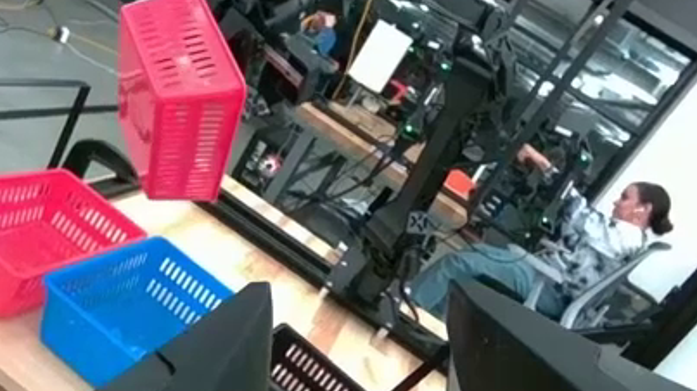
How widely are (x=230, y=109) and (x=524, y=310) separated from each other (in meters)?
0.314

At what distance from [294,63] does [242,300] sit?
399 mm

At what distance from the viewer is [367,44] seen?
2279 mm

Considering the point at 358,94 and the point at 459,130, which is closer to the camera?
the point at 459,130

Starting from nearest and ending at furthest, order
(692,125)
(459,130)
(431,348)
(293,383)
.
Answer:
(293,383)
(459,130)
(431,348)
(692,125)

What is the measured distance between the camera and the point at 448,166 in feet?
2.616

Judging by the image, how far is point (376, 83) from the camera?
2.315 meters

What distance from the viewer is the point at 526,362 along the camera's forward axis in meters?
0.076

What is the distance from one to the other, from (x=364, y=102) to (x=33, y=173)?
2093mm

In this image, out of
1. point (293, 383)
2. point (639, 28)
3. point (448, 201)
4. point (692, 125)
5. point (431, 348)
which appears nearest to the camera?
point (293, 383)

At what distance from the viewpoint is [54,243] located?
0.505 m

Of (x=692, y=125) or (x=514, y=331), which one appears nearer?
(x=514, y=331)

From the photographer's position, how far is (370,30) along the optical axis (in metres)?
2.262

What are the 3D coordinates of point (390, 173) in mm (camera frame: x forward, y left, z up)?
(2183, -154, 83)

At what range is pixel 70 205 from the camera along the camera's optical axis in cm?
50.9

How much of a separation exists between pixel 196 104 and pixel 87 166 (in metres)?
0.474

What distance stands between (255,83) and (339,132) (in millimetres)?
1646

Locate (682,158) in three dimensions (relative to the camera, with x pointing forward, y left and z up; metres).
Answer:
(4.382, -2.493, 0.278)

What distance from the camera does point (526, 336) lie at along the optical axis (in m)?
0.080

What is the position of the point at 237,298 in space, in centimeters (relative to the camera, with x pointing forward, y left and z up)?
(9.4, 1.9, -1.8)

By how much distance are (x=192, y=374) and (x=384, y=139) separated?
7.628ft

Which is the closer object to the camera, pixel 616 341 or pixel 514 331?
pixel 514 331

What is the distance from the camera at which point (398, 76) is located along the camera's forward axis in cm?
240.2
